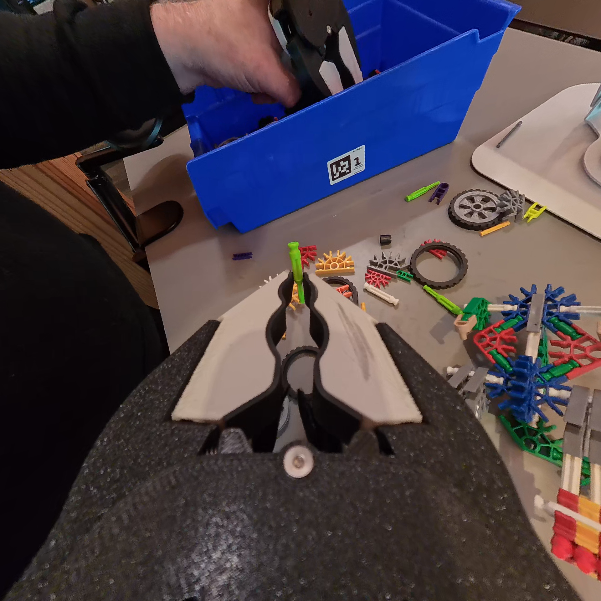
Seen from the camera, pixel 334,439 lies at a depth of 18.5 cm.
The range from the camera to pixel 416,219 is 25.2 cm.
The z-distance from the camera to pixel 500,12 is 19.8 cm.
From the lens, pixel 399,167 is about 28.6 cm away.
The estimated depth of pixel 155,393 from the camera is 6.9 cm.
